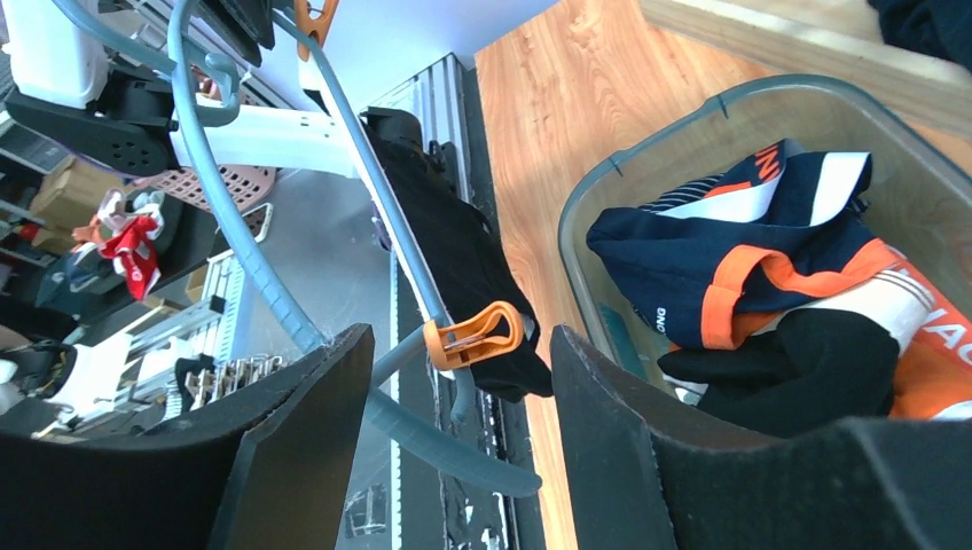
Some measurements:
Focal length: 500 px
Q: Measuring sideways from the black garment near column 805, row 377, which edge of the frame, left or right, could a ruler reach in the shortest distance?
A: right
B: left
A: A
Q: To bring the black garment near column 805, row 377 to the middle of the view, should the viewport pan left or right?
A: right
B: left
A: A
